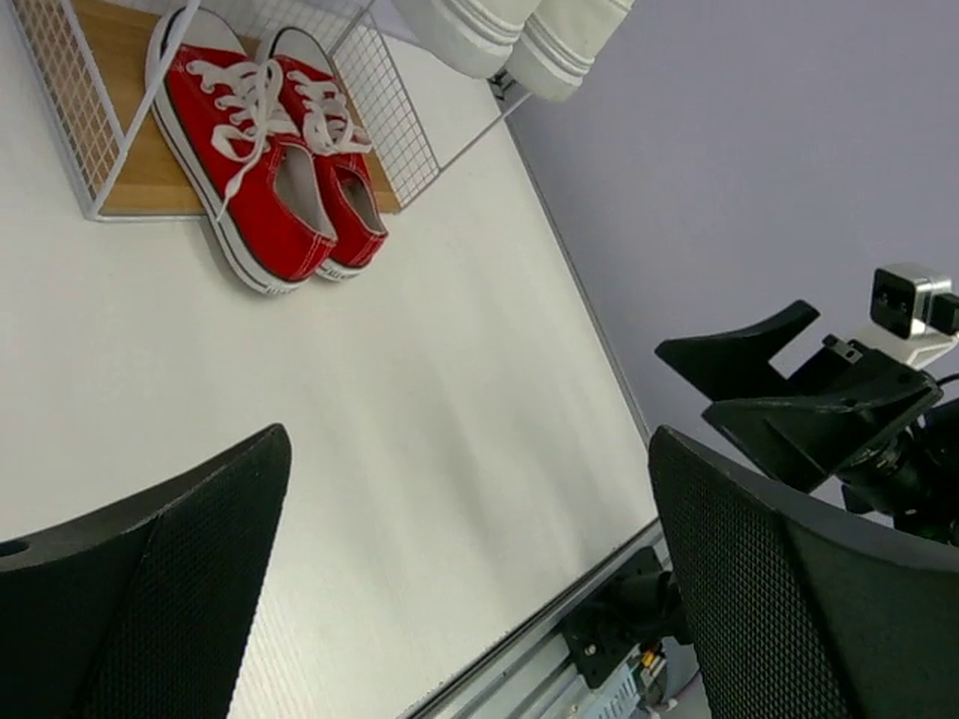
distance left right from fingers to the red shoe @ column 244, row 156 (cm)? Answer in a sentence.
The left-right offset of the red shoe @ column 244, row 156 with respect to the end effector is 17cm to the left.

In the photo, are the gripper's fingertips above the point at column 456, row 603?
Yes.

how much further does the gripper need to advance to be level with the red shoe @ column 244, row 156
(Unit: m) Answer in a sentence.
Along where the gripper points, the separation between its tips and the red shoe @ column 244, row 156 is 0.32m.

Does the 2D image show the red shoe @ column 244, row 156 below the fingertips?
No.

